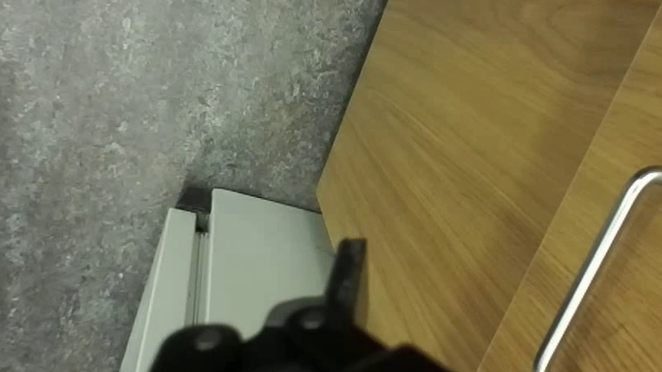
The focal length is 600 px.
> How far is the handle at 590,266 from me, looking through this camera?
24.0 centimeters
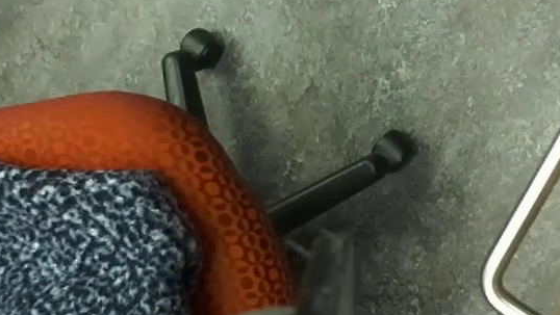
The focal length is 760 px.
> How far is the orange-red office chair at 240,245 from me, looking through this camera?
69.5 centimeters
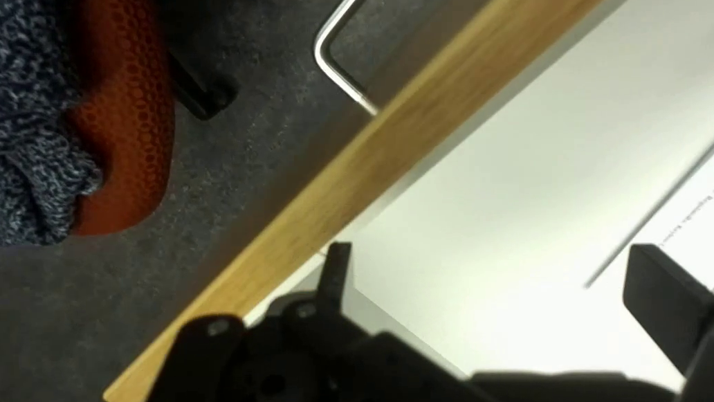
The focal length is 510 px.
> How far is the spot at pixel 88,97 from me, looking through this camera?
61.5 centimeters
